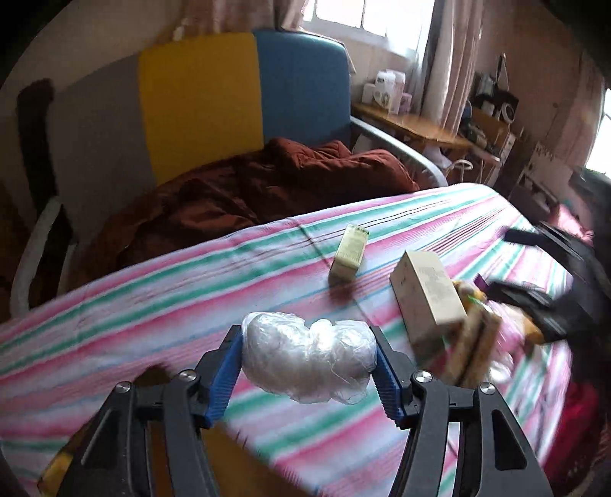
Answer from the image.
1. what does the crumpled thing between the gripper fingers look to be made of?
It looks like thin clear plastic.
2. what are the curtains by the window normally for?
blocking light and giving privacy
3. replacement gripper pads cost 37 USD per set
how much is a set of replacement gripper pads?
37 USD
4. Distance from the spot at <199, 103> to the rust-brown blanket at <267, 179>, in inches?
13.9
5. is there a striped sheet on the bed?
Yes, the bed has a striped sheet on it.
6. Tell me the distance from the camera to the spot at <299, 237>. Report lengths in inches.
12.8
